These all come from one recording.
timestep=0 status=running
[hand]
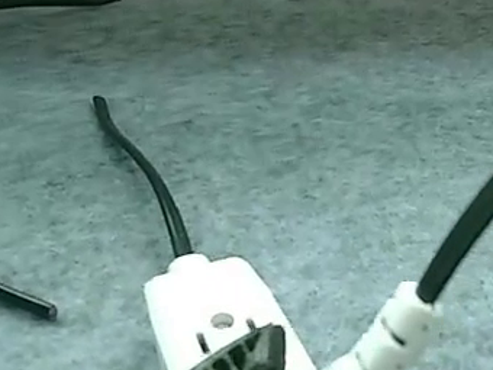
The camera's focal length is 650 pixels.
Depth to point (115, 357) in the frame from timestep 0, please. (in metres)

~0.179 metres

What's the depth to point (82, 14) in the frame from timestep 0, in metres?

~0.427 metres

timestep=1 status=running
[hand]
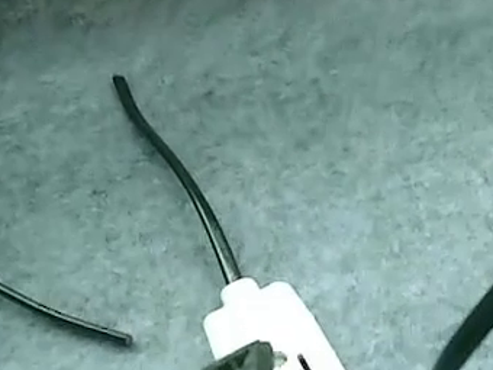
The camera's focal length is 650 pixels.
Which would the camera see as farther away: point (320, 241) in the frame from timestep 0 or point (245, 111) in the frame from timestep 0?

point (245, 111) in the frame from timestep 0

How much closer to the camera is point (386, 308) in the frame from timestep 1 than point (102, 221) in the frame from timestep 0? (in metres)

0.039 metres

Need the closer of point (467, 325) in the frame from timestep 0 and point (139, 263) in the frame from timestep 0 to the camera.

point (467, 325) in the frame from timestep 0

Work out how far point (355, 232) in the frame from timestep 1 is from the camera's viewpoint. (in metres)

~0.219 metres

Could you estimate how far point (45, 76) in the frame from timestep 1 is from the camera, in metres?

~0.298 metres

